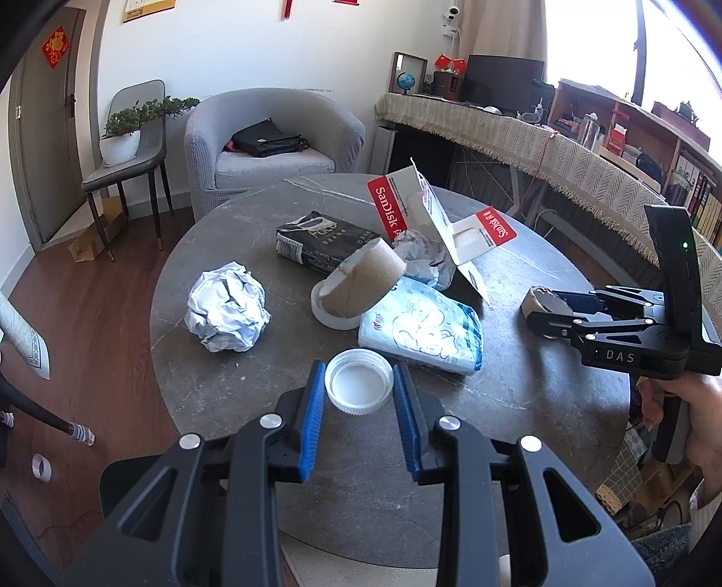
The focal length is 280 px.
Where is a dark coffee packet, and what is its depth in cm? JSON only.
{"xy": [321, 241], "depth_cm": 20.8}
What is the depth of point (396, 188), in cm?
22.4
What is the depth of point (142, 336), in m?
0.710
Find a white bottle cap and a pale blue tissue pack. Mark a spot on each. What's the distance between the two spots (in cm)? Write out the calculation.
White bottle cap: pixel (360, 382), depth ~ 11.7 cm
Pale blue tissue pack: pixel (422, 332), depth ~ 15.5 cm
Offset across the image ~ 4.0 cm
Depth offset = 15.5 - 11.7 = 3.8 cm
Straight-line distance = sqrt(offset across the image**2 + depth offset**2) = sqrt(4.0**2 + 3.8**2) = 5.5 cm
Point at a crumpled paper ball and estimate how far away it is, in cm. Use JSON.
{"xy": [227, 306], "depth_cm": 13.2}
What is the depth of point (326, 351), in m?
0.162
